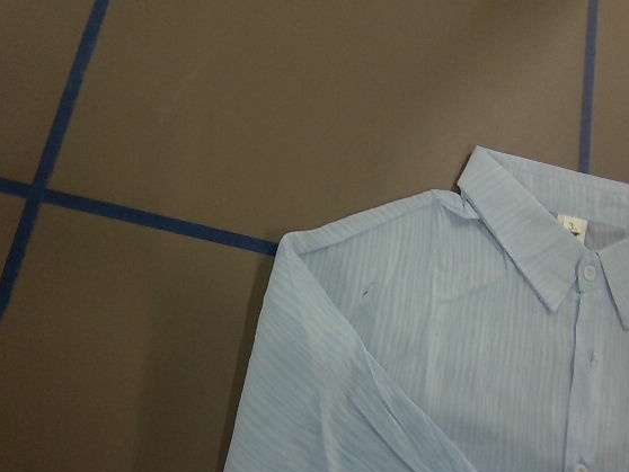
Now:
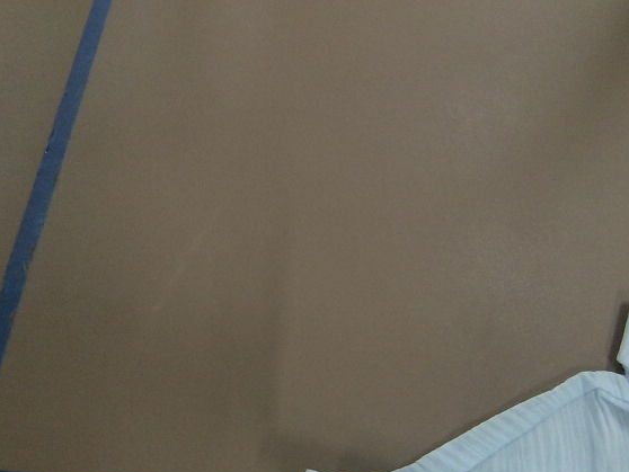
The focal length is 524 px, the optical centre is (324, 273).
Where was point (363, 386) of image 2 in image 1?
[292, 182]
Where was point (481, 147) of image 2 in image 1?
[389, 40]
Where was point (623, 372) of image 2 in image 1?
[460, 192]
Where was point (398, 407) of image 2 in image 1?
[312, 196]
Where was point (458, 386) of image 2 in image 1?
[352, 189]
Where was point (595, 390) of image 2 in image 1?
[438, 200]
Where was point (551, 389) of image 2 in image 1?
[412, 198]
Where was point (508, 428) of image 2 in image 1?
[381, 216]
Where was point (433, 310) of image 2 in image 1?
[342, 142]
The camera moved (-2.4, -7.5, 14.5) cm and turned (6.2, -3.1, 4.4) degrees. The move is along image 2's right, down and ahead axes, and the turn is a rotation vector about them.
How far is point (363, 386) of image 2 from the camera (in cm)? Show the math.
In image 1: (292, 182)
Lens distortion: small
Without the rotation = (292, 182) rotated by (-6.2, 3.1, -4.4) degrees = (316, 241)
Parallax in y = 241 - 386 = -145 px
Pixels from centre = 241 - 273 = -32 px
Depth = (focal length × move down - pixels from centre × move ahead) / parallax = (524 × (-7.5) - (-32) × 14.5) / (-145) = (-3930 - (-464)) / (-145) = -3466 / (-145) = 23.9 cm
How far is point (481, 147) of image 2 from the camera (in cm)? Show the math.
In image 1: (389, 40)
Lens distortion: small
Without the rotation = (389, 40) rotated by (-6.2, 3.1, -4.4) degrees = (399, 98)
Parallax in x = 399 - 481 = -82 px
Pixels from centre = 399 - 324 = 75 px
Depth = (focal length × move right - pixels from centre × move ahead) / parallax = (524 × (-2.4) - 75 × 14.5) / (-82) = (-1257.6 - 1087.5) / (-82) = -2345.1 / (-82) = 28.6 cm
